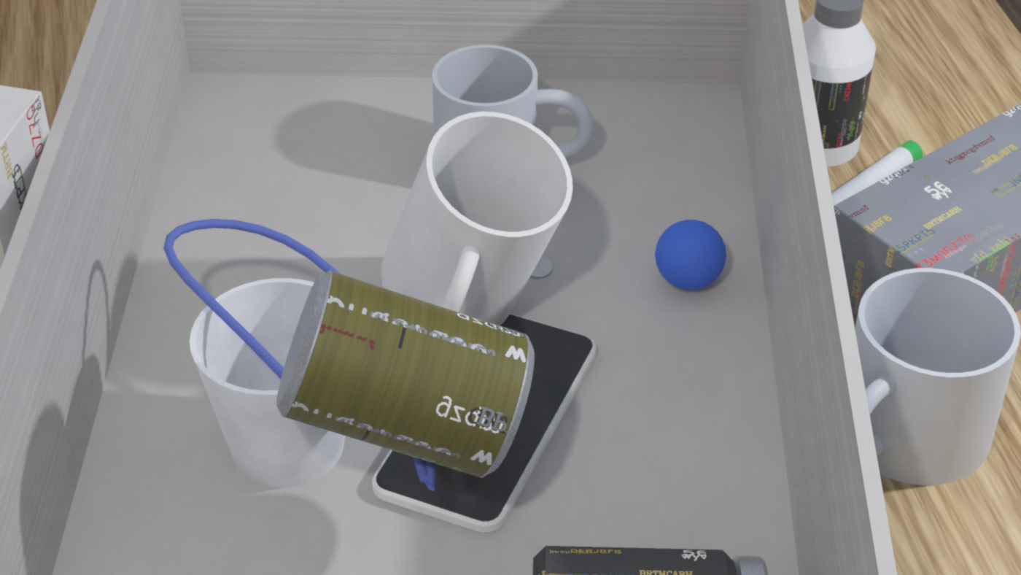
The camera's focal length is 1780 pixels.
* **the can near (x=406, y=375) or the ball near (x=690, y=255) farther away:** The ball
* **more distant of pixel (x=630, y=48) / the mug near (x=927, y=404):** Pixel (x=630, y=48)
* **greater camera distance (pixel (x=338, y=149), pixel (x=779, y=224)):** Pixel (x=338, y=149)
